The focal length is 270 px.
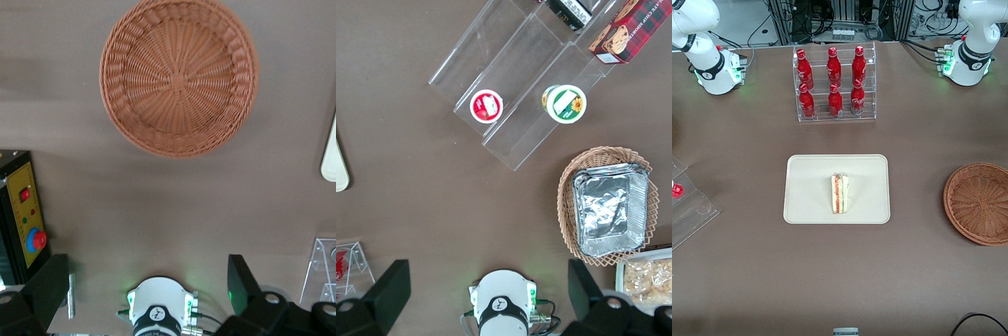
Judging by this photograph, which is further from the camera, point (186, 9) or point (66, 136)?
point (66, 136)

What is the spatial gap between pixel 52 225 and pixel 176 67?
0.500m

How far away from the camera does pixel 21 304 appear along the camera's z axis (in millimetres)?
104

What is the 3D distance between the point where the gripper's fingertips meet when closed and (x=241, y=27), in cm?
43.8

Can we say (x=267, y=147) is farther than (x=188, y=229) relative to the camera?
No

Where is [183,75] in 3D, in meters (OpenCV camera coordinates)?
(0.030, -0.184, 0.539)

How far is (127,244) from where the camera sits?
2.352 feet

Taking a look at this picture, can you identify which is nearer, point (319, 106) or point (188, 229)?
point (319, 106)

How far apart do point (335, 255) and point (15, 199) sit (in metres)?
0.766

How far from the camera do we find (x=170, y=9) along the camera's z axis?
479 mm

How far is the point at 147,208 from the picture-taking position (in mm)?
671

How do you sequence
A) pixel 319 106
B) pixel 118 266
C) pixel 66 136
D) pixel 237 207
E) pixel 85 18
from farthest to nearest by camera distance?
pixel 118 266 → pixel 237 207 → pixel 66 136 → pixel 319 106 → pixel 85 18

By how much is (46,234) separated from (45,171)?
18.5cm

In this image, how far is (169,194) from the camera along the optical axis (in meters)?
0.652

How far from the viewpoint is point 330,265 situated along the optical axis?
70.1 centimetres

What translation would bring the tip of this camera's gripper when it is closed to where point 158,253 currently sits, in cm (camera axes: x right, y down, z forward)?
(-1.7, 17.5, 56.0)

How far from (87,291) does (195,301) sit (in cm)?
31.8

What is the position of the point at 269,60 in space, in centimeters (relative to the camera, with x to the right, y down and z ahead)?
(19.7, -21.0, 52.8)

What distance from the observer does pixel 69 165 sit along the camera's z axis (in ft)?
2.091

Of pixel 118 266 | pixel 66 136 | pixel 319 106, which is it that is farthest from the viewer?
pixel 118 266

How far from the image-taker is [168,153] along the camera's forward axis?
1.824 feet

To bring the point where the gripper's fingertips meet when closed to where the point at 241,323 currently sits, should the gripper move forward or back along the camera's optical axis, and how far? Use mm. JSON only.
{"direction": "back", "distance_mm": 79}

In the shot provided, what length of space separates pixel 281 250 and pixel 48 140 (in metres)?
0.634

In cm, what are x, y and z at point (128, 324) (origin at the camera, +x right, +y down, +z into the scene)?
(-12.1, 48.6, 83.3)

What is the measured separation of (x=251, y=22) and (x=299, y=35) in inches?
3.74

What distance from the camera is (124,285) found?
0.772 m

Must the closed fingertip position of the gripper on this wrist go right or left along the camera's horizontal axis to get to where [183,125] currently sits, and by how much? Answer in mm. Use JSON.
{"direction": "right", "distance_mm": 44}
